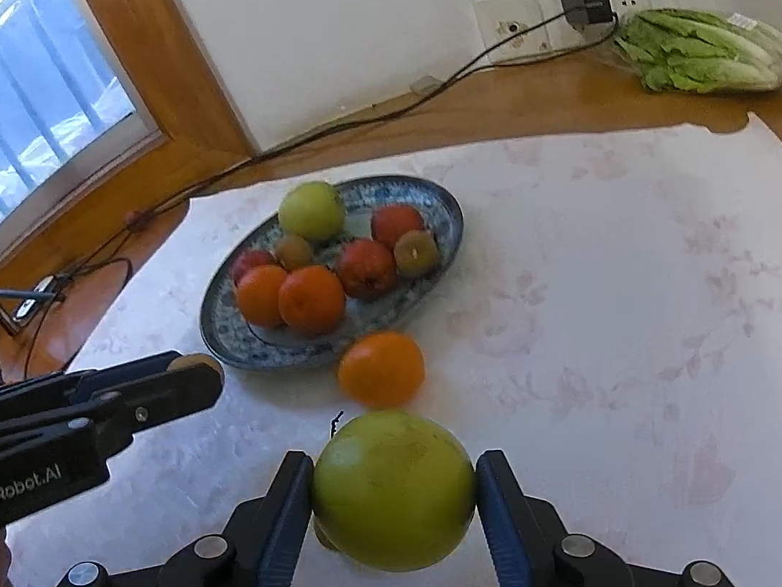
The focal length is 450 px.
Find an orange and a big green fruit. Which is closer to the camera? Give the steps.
Orange: at (382, 369), depth ≈ 18.3 cm
Big green fruit: at (394, 487), depth ≈ 10.2 cm
Depths: 10.2 < 18.3
Closer: big green fruit
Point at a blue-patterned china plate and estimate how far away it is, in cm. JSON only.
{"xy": [242, 346], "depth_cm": 24.8}
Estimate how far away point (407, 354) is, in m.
0.185
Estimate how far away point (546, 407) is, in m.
0.175
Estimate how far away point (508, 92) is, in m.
0.417
